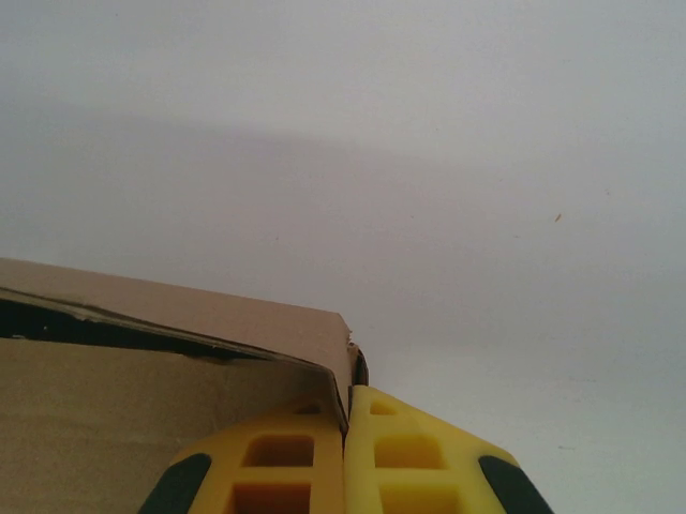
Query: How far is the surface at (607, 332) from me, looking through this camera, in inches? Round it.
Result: 8 in or so.
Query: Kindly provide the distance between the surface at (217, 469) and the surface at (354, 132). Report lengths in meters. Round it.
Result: That's roughly 0.21 m.
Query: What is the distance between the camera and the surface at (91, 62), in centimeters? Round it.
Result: It's 25 cm away.
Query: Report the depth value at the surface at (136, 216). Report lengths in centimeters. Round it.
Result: It's roughly 22 cm from the lens.
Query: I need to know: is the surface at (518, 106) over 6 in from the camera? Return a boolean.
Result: true
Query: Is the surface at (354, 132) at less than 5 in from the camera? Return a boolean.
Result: false
